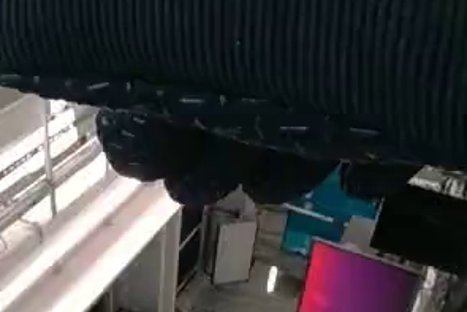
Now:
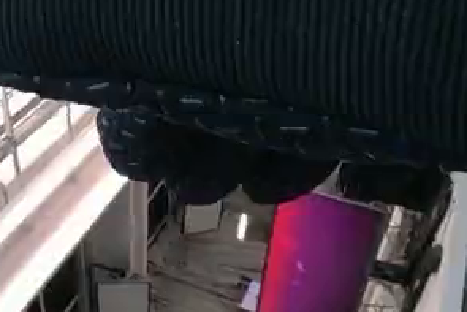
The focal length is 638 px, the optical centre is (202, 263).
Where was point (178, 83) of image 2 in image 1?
on the gripper
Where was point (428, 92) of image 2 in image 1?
on the gripper
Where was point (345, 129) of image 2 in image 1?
on the gripper
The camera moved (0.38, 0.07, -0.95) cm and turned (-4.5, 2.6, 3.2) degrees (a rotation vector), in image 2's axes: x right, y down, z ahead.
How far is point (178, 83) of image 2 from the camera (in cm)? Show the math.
Match in image 1: it moves with the camera, so can't triangulate
Depth by eye ~ 7.2 cm
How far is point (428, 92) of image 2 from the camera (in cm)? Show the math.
Match in image 1: it moves with the camera, so can't triangulate
Depth by eye ~ 6.2 cm
